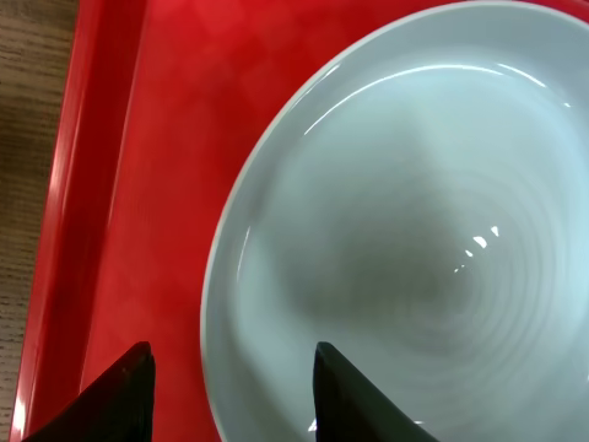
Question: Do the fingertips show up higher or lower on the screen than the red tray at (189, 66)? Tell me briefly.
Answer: The fingertips are lower in the 2D image.

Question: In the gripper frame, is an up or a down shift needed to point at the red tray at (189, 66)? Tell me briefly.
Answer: You'd move up.

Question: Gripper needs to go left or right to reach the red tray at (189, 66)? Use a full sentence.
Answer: To reach the red tray at (189, 66), the hand has to go left.

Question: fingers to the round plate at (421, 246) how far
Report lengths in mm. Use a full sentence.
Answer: The round plate at (421, 246) is located 85 millimetres from the end effector's fingertips.

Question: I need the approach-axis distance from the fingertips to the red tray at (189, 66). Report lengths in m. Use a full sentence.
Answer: The gripper's remaining advance to be level with the red tray at (189, 66) is 0.055 metres.

